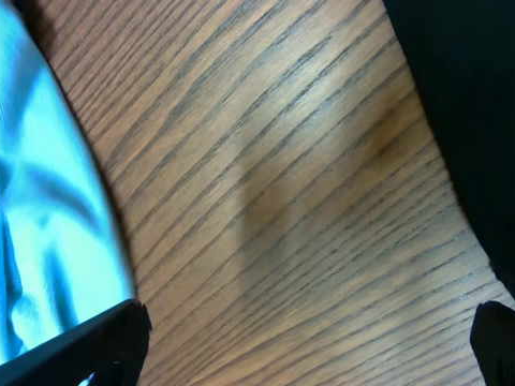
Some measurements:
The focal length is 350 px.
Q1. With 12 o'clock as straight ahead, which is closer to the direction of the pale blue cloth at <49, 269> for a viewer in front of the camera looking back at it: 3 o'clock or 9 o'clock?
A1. 3 o'clock

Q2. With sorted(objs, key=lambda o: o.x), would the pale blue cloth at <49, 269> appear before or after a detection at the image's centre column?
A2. Before

